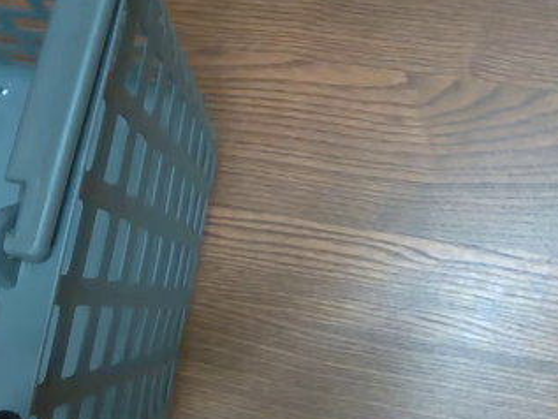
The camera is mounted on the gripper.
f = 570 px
How much distance separates the camera from the spot at [273, 34]? (Unit: centimetres) Roughly is fine. Answer: 45 centimetres.
How much distance separates the camera from the spot at [451, 409]? (Unit: centimetres) Roughly is fine. Answer: 38 centimetres.
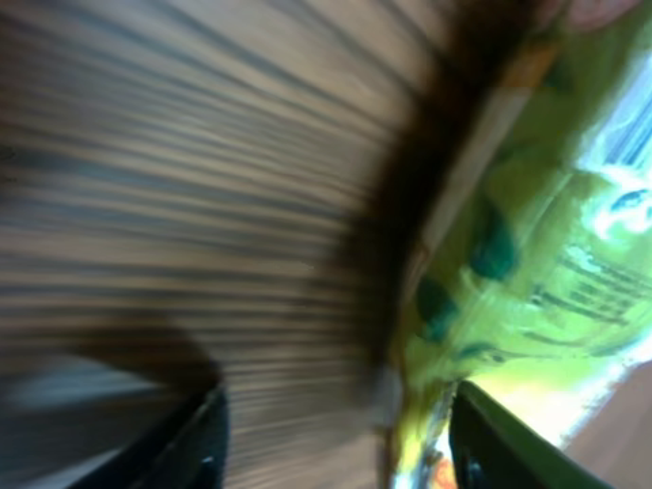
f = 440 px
How much distance separates the camera from the spot at [355, 209]? (Unit: centimetres) Roughly is fine. Answer: 10 centimetres.
How much distance separates the camera from the spot at [633, 299]? (Unit: centimetres) Roughly is fine. Answer: 8 centimetres.
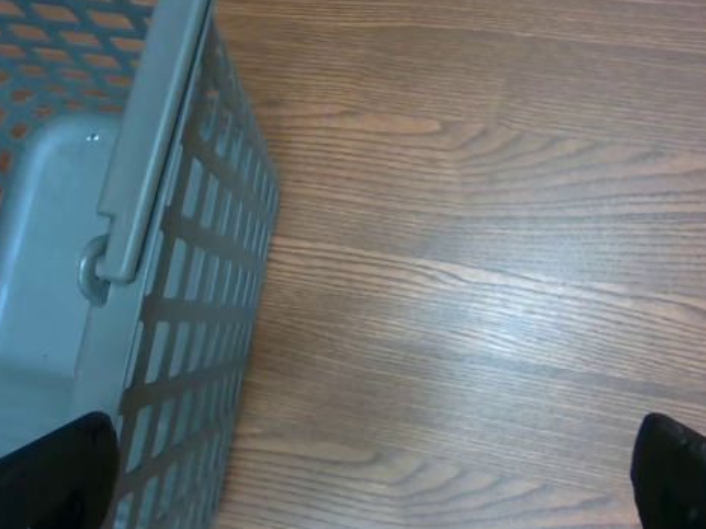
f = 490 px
How much distance separates the camera from the spot at [206, 236]? (Unit: centimetres) Roughly is fine. Answer: 25 centimetres.
How much distance separates the camera from the spot at [368, 315]? (Unit: centimetres) Roughly is fine. Answer: 41 centimetres.
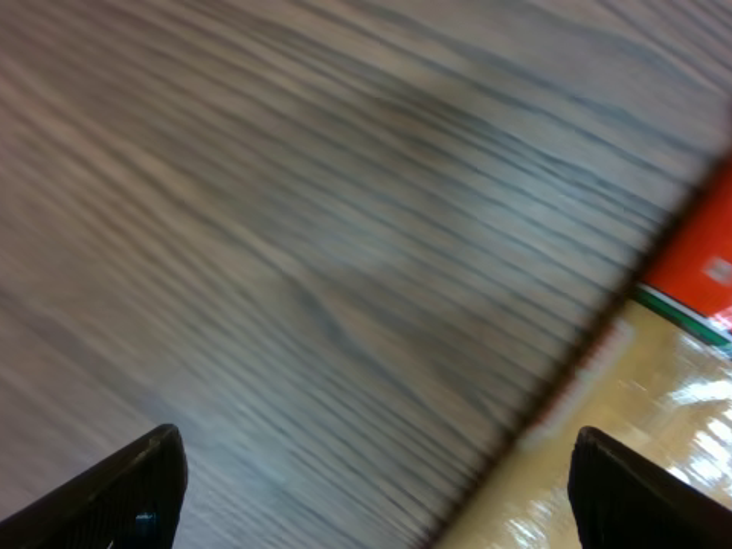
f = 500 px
How much distance separates the camera from the spot at [321, 290]? (Unit: centimetres) Roughly is fine. Answer: 17 centimetres.
How much distance separates the camera from the spot at [270, 40]? (Unit: centimetres) Roughly is fine. Answer: 16 centimetres.
